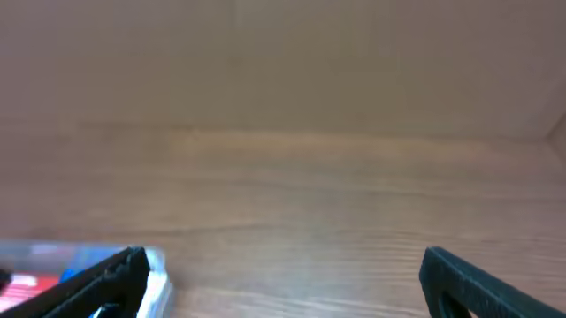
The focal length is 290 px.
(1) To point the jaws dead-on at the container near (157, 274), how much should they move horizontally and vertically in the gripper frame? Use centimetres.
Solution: It's 17.7 centimetres to the left and 25.1 centimetres down.
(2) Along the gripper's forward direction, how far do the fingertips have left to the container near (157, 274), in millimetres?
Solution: The container near (157, 274): 230 millimetres.
